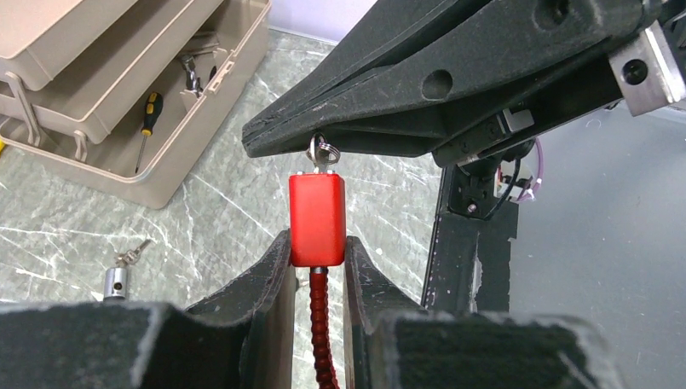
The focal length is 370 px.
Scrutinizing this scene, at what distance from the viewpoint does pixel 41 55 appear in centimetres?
37.7

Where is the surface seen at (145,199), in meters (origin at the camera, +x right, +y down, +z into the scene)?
(-0.278, 0.007, 0.512)

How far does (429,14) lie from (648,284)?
64.8cm

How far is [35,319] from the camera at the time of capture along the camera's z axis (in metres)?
0.033

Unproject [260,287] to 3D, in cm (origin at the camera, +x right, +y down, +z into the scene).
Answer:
(-2.0, 2.2, 8.9)

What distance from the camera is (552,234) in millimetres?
580

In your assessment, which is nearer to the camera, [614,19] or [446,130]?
[614,19]

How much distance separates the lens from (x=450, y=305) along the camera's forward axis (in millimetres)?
511

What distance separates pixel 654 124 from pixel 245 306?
926 millimetres

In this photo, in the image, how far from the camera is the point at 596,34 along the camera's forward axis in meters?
0.079

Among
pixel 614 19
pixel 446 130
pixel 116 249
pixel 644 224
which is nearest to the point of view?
pixel 614 19

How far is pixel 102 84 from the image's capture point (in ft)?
1.566

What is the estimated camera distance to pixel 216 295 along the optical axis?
0.274 ft

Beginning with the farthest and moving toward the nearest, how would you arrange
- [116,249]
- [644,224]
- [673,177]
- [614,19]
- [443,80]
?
1. [673,177]
2. [644,224]
3. [116,249]
4. [443,80]
5. [614,19]

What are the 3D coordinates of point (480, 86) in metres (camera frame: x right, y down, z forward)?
(0.037, -0.029, 0.101)

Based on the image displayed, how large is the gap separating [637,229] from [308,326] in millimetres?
551

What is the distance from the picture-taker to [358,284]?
91mm

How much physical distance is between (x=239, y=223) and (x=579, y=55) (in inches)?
20.24

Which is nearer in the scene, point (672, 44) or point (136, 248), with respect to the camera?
point (672, 44)

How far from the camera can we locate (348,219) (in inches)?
22.38

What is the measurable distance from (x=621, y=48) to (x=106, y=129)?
0.511 metres

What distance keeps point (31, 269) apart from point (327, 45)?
2.100 feet

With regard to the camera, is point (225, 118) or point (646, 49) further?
point (225, 118)
